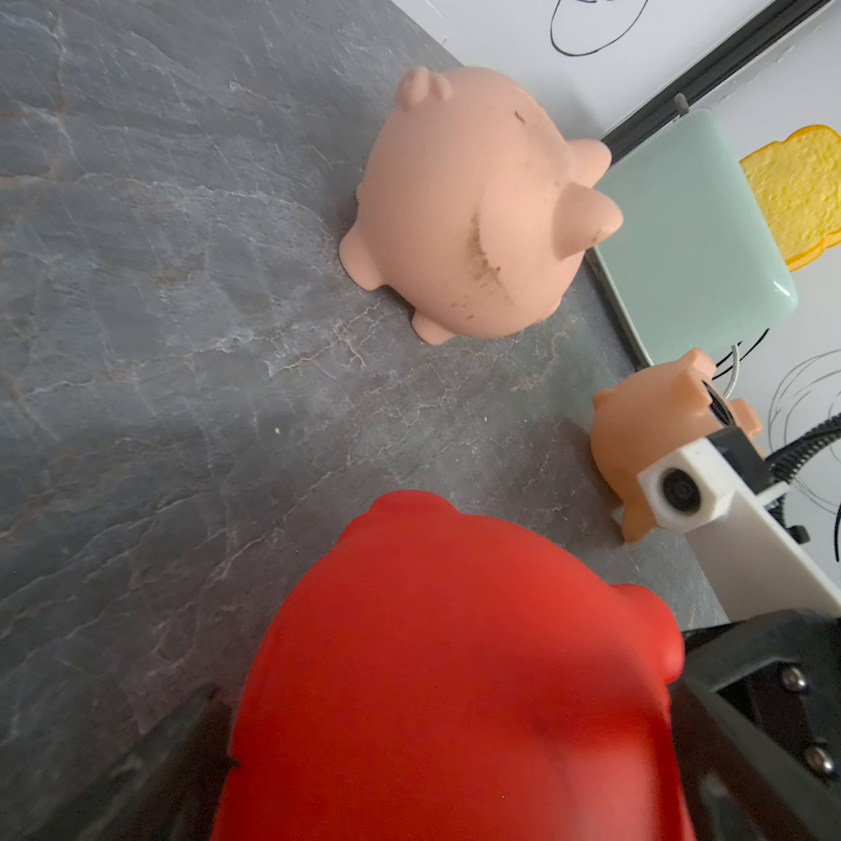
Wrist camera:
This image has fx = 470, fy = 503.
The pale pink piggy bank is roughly 10.5 centimetres across.
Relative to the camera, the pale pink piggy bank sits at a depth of 19.1 centimetres.
